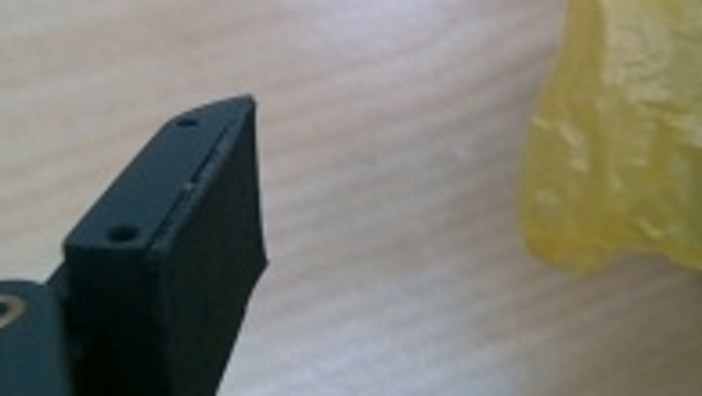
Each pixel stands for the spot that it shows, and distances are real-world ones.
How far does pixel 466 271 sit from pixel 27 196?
0.312 feet

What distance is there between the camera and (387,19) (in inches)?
7.60

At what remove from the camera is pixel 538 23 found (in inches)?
7.38

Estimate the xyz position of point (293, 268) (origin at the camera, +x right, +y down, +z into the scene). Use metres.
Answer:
(-0.011, 0.014, 0.159)

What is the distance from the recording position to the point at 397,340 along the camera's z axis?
0.15 m

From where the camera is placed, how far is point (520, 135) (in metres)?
0.17

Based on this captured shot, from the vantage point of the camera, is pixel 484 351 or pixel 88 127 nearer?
pixel 484 351

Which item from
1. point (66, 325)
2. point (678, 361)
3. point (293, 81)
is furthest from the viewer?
point (293, 81)

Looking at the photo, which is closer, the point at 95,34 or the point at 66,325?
the point at 66,325

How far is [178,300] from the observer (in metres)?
0.07

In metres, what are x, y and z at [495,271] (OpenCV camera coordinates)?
(0.028, 0.014, 0.154)

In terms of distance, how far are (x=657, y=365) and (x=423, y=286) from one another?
45 mm

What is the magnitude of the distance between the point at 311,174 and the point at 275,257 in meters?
0.02

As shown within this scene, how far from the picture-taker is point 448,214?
0.16 m

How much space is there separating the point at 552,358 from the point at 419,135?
57 millimetres

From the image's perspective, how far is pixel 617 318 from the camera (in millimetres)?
146

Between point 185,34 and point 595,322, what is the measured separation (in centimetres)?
12.0

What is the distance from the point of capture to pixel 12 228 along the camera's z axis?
171 mm

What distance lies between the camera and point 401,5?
0.640 feet

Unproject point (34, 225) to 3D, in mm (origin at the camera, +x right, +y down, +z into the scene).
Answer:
(-66, 5, 171)

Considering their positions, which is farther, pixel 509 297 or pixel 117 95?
pixel 117 95

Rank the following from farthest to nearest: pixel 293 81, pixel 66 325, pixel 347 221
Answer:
1. pixel 293 81
2. pixel 347 221
3. pixel 66 325

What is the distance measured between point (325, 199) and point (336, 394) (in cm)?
4.1
